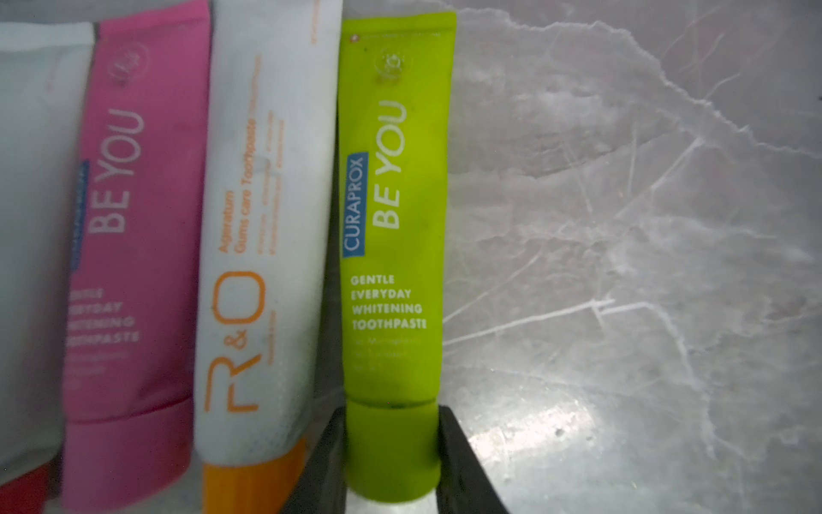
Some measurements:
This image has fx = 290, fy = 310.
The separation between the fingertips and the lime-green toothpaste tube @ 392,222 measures 6.1 cm.
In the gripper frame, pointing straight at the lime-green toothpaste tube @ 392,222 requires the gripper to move up.
